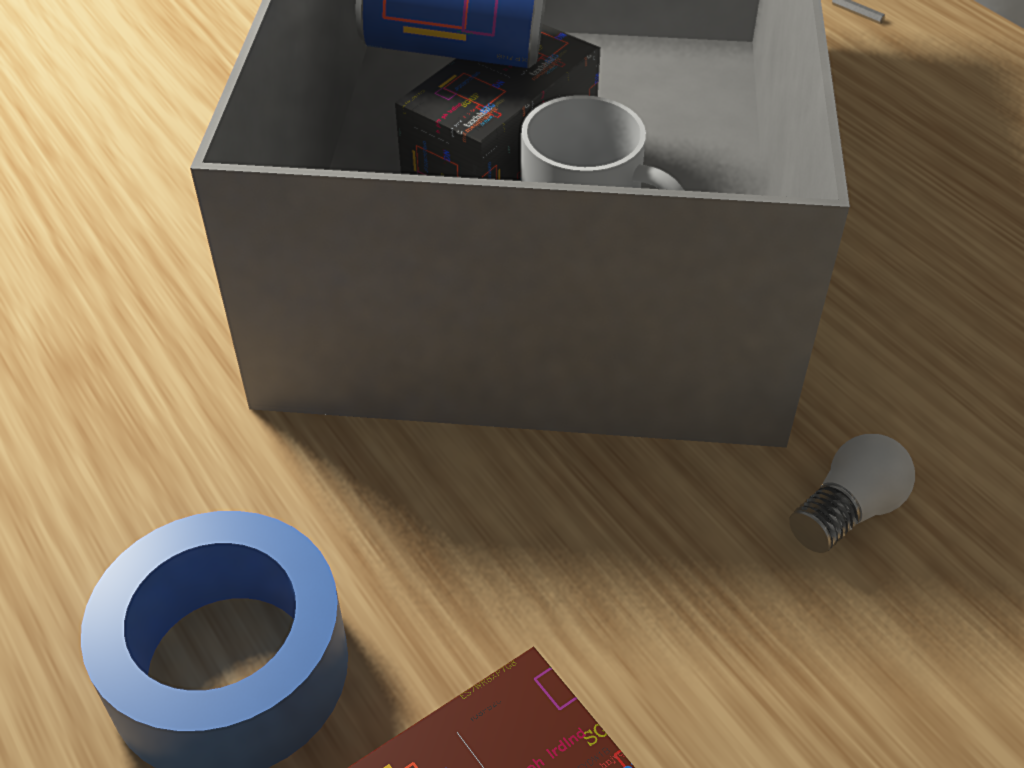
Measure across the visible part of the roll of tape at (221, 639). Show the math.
Physical size ~ 11.5 cm
Edges: (81, 639), (345, 639)
Apparent size = 345 - 81 = 264 px
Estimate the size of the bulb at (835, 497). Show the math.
Physical size ~ 7.0 cm
Edges: (790, 525), (907, 453)
Apparent size = sqrt((907 - 790)**2 + (525 - 453)**2) = 137 px
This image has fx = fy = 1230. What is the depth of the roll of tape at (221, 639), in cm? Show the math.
Depth = focal length * physical size / apparent size = 1230 * 11.5 / 264 = 53.6 cm
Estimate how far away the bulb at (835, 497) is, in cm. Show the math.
Depth = focal length * physical size / apparent size = 1230 * 7.0 / 137 = 62.8 cm
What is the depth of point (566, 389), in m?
0.66
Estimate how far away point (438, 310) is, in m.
0.62
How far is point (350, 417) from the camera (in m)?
0.69
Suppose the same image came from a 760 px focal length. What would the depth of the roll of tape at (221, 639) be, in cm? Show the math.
Depth = focal length * physical size / apparent size = 760 * 11.5 / 264 = 33.1 cm
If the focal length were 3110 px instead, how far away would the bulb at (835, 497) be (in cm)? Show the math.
Depth = focal length * physical size / apparent size = 3110 * 7.0 / 137 = 158.9 cm
